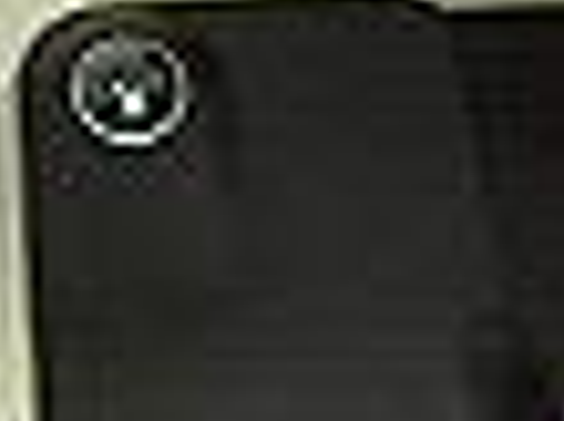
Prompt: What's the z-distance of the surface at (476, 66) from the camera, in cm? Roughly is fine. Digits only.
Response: 54

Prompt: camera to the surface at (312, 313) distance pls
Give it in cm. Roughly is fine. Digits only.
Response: 44

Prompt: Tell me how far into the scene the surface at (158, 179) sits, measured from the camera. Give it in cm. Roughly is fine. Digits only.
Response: 46

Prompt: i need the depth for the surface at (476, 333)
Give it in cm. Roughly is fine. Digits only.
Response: 44

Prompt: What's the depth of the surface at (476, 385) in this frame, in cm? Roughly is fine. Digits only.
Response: 43

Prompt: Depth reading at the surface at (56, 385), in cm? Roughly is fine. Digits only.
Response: 43

